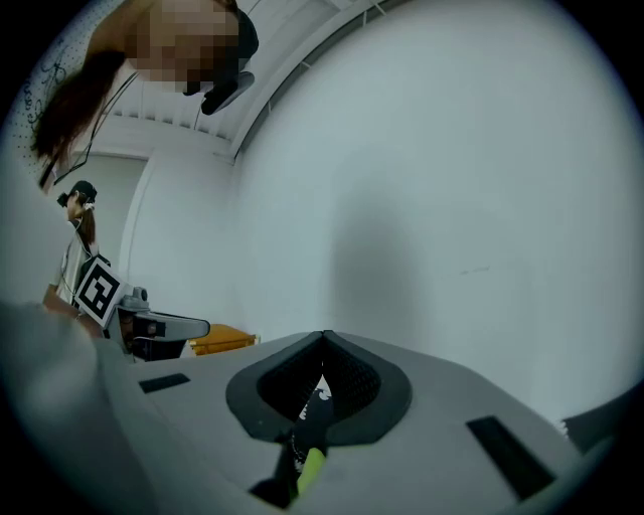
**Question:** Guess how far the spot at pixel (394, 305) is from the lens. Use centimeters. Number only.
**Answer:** 32.0

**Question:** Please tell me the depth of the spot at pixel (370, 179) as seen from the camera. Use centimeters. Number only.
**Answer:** 38.6

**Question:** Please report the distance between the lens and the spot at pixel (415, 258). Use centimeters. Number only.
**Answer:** 29.8

